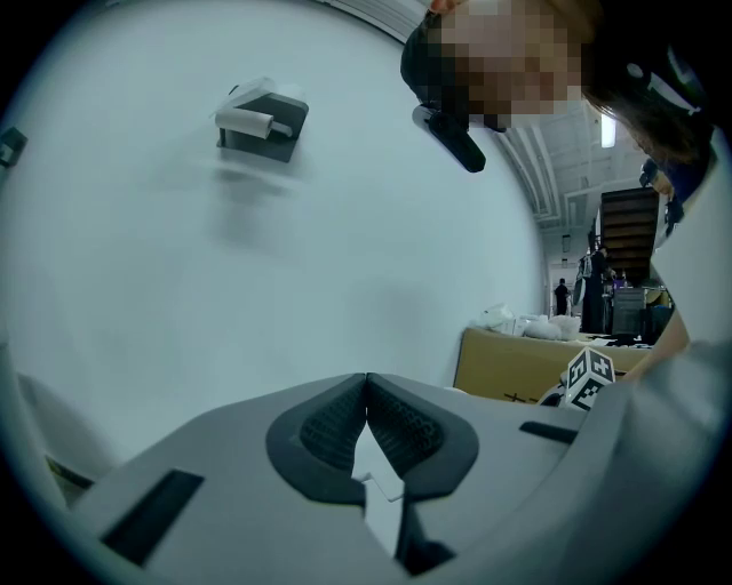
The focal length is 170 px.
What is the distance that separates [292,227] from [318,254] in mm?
82

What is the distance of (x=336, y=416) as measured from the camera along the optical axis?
7.6 cm

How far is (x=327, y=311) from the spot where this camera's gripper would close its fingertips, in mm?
296

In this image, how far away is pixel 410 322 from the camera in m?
0.516

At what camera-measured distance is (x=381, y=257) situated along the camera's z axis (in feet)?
1.510

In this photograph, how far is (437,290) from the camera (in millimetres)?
580

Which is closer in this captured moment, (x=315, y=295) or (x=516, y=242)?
(x=315, y=295)

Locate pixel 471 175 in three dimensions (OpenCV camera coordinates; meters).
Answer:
(0.571, -0.628, 0.758)

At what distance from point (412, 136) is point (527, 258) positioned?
168.4 cm

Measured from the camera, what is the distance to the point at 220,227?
27.3 centimetres

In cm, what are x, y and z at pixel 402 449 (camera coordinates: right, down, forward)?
(1.8, 8.5, 7.1)

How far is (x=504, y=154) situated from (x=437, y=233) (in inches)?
75.53

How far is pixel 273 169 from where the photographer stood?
1.045 ft

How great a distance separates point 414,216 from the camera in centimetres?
52.4

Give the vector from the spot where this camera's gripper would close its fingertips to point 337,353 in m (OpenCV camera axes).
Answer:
(-0.079, 0.101, 0.291)

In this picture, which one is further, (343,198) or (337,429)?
(343,198)

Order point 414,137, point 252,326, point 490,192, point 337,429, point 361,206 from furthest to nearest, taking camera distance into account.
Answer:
point 490,192 → point 414,137 → point 361,206 → point 252,326 → point 337,429

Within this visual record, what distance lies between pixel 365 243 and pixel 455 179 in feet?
2.009

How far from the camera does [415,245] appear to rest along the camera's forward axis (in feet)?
1.723

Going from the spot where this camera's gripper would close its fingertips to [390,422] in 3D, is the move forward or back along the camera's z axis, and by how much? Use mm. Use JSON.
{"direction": "back", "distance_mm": 30}

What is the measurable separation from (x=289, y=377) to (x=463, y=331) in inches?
26.74

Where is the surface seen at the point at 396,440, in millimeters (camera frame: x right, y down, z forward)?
(16, 82, 76)

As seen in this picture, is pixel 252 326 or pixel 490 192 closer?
pixel 252 326

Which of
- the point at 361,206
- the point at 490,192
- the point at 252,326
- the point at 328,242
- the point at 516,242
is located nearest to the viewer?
the point at 252,326

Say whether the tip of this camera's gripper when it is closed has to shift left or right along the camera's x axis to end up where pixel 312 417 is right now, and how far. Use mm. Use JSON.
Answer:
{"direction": "left", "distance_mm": 31}

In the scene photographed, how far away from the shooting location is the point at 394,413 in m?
0.078

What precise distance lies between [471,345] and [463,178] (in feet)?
2.598
